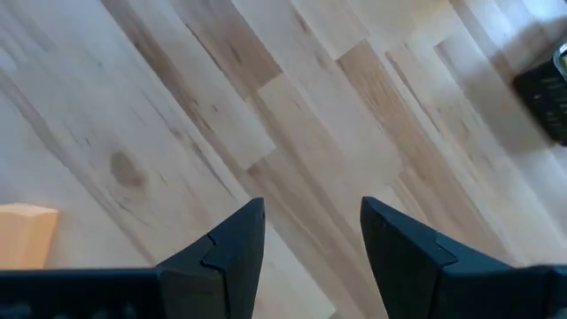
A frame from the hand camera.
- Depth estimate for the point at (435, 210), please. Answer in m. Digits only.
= 0.265
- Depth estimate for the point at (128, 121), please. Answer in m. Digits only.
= 0.229
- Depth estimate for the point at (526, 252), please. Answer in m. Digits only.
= 0.277
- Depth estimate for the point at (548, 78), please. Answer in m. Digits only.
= 0.251
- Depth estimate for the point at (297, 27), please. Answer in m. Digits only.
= 0.255
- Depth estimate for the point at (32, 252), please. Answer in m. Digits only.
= 0.198
